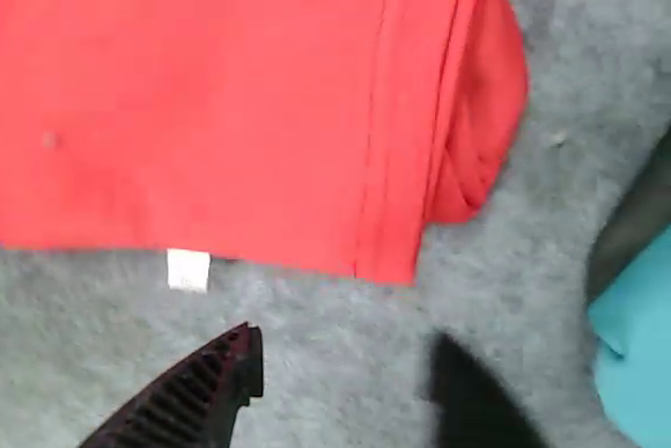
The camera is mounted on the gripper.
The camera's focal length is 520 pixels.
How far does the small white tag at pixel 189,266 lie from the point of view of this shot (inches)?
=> Looks like 7.9 in.
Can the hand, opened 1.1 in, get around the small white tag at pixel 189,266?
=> Yes
